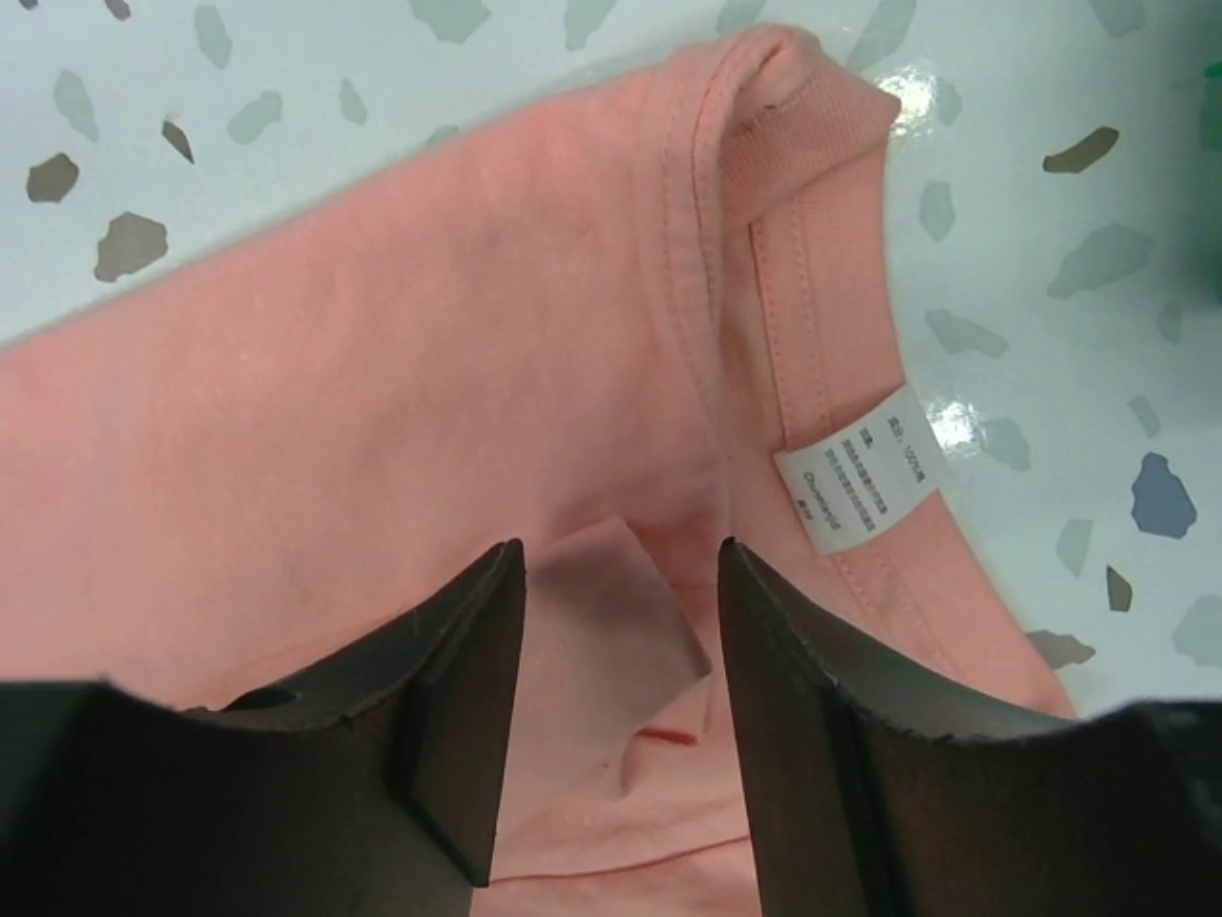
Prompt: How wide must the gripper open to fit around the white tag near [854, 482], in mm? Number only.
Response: 34

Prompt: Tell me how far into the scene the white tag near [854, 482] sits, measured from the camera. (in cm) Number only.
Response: 16.1

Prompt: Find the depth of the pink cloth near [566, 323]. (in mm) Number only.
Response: 158

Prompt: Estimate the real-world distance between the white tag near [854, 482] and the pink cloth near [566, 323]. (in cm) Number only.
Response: 7.0

